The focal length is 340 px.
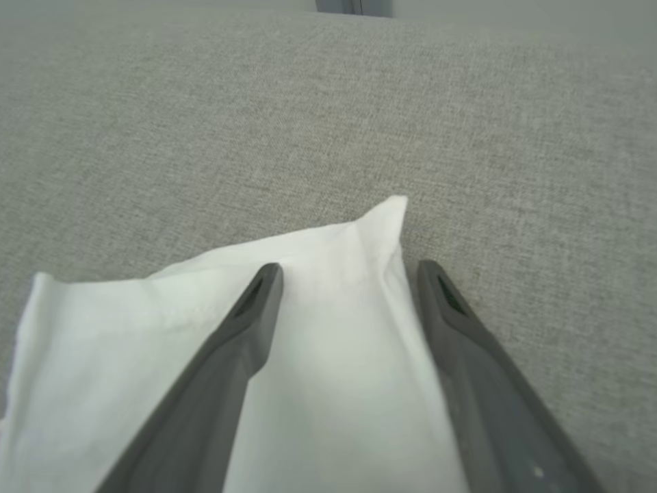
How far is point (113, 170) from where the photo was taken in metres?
0.14

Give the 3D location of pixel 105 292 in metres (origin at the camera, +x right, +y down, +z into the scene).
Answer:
(-0.078, 0.016, 0.117)

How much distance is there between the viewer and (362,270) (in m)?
0.10

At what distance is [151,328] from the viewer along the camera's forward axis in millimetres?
107

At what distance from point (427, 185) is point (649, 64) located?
109mm

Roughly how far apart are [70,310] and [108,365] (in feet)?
0.09

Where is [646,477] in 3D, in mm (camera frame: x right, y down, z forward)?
(77, 56, 75)

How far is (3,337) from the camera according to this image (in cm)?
12.2

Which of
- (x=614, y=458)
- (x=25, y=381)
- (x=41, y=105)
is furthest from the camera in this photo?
(x=41, y=105)

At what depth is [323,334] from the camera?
0.10m

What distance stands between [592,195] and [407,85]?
80 millimetres

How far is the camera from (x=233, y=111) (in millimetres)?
147

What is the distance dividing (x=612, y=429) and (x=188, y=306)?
12.2 cm

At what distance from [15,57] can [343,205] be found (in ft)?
0.79

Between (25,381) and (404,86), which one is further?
(404,86)

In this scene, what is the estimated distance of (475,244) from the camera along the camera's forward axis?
0.10 meters

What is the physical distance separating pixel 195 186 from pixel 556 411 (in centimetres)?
13.7

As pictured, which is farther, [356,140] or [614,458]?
[356,140]

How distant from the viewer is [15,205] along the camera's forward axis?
147mm

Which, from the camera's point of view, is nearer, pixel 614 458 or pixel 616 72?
pixel 614 458

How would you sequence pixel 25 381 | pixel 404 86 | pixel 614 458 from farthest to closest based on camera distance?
pixel 404 86 > pixel 25 381 > pixel 614 458

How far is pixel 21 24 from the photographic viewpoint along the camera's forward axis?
0.735ft

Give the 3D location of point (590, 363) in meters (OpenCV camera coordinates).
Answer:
(0.070, 0.031, 0.086)
